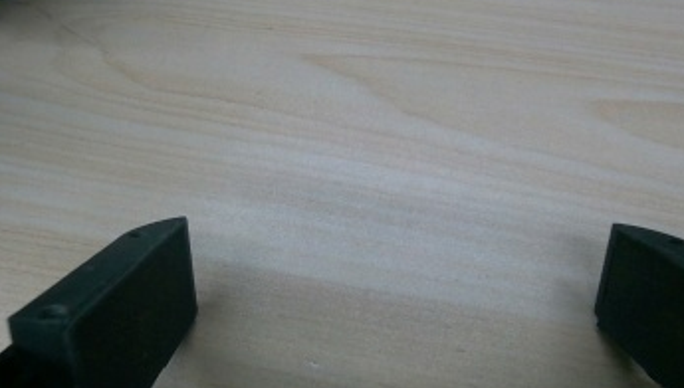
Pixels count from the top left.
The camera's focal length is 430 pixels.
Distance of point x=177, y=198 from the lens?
About 0.096 m.

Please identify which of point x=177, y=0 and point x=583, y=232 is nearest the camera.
Point x=583, y=232 is closer.

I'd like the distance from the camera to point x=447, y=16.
I'd say 0.127 m.

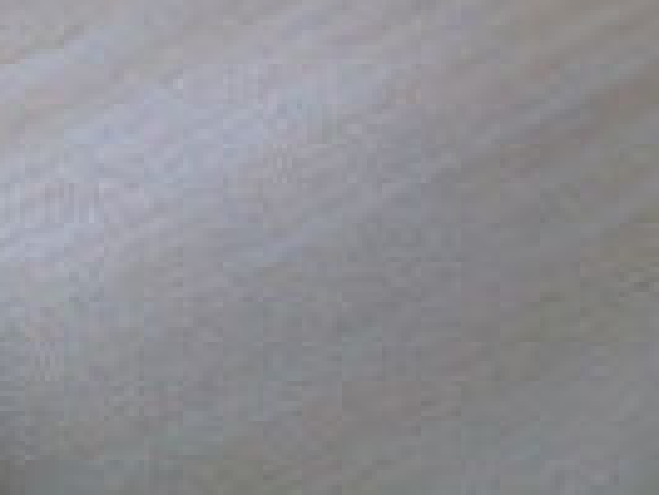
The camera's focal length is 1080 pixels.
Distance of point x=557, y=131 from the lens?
About 0.122 m.

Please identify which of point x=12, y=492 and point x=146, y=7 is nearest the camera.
Point x=12, y=492 is closer.

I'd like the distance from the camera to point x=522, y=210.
I'd say 0.118 m.

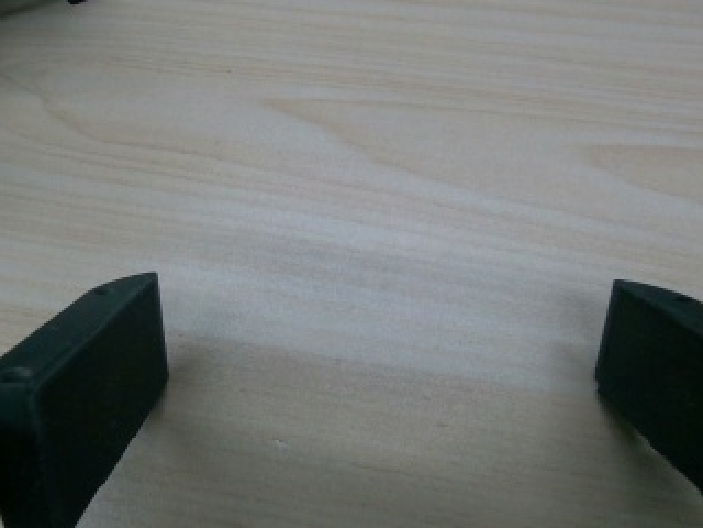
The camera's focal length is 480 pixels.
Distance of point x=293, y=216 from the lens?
About 0.100 m.

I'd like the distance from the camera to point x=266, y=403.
I'd say 0.081 m.

